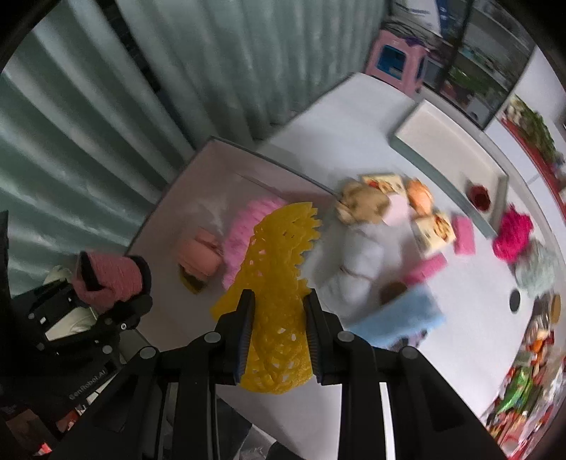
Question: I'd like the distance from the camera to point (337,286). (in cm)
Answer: The camera is 29.4 cm from point (337,286).

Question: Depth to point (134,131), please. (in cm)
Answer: Around 46.9 cm.

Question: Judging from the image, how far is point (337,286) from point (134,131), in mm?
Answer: ~646 mm

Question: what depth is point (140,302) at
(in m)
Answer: 0.148 m from the camera.

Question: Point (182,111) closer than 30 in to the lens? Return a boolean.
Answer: True

